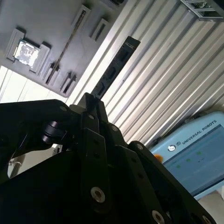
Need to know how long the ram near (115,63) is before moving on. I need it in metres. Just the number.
0.052
